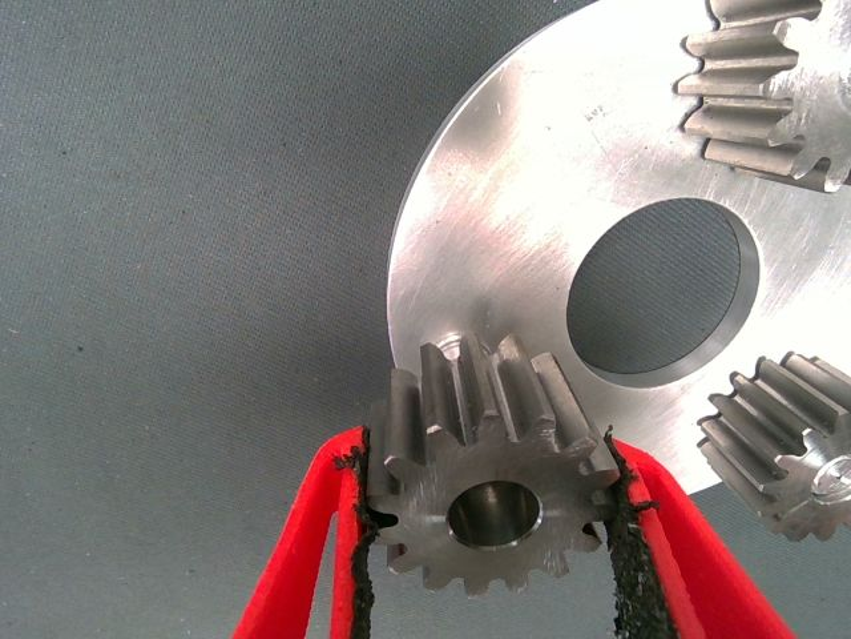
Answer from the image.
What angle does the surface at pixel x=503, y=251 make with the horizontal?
approx. 4°
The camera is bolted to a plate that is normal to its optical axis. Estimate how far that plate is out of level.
approx. 25°
